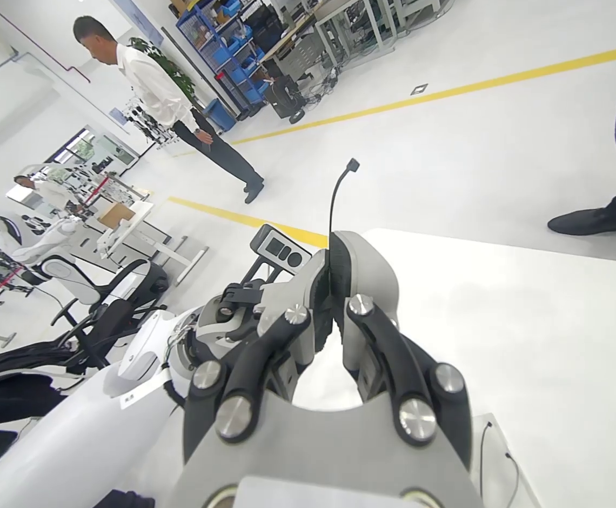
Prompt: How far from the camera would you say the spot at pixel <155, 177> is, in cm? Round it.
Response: The depth is 574 centimetres.

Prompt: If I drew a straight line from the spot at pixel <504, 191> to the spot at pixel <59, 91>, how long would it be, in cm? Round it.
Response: Estimated: 729 centimetres.

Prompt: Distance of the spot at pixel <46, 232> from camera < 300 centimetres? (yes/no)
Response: yes

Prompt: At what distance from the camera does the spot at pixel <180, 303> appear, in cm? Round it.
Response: Around 238 centimetres.

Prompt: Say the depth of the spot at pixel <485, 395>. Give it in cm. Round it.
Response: Approximately 29 centimetres.

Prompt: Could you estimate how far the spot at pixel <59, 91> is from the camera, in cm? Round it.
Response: 484 centimetres.

